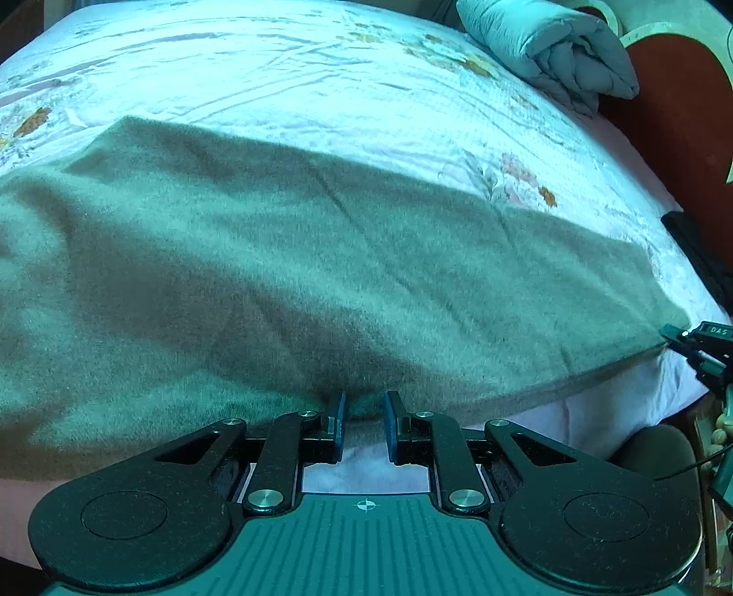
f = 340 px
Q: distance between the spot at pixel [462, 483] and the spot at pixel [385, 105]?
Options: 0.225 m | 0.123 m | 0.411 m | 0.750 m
0.411 m
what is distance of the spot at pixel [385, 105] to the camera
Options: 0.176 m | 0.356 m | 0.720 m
0.356 m
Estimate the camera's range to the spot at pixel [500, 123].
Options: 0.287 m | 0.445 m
0.445 m
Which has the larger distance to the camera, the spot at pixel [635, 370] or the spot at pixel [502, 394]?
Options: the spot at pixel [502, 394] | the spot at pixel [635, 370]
the spot at pixel [635, 370]
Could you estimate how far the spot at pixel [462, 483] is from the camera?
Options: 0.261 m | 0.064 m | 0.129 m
0.064 m
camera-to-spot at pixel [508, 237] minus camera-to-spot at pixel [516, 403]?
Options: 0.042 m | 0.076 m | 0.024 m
0.076 m
